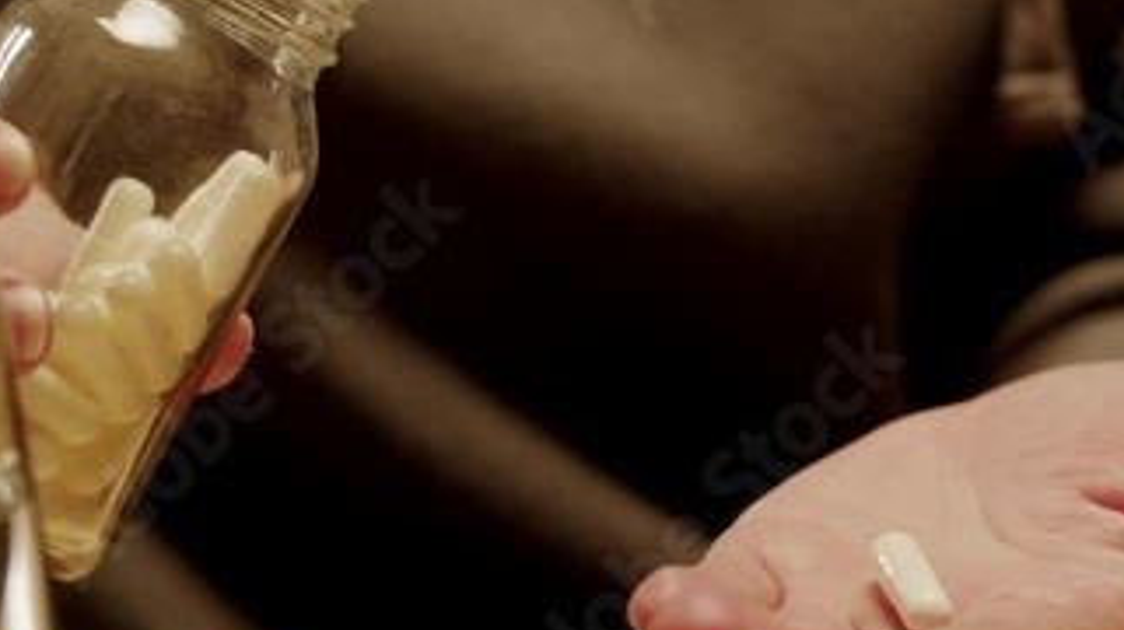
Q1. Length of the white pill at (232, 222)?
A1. Around 2.0 cm long.

